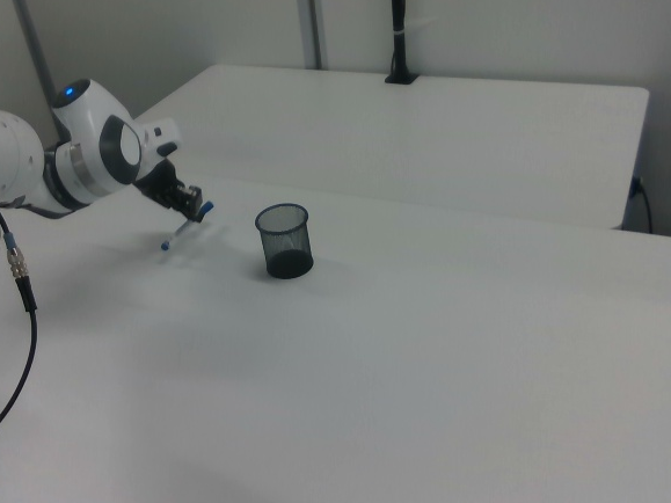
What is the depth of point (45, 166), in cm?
103.6
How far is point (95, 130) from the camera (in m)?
1.028
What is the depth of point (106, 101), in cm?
106.8
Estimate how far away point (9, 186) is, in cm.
80.3
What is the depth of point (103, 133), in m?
1.028
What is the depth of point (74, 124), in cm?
103.2
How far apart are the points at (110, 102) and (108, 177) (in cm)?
13.2
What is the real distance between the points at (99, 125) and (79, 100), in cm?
4.7
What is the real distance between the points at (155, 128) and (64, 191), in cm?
20.2
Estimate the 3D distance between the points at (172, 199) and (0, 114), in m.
0.458
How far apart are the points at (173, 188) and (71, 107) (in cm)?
24.2
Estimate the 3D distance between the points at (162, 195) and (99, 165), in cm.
25.2
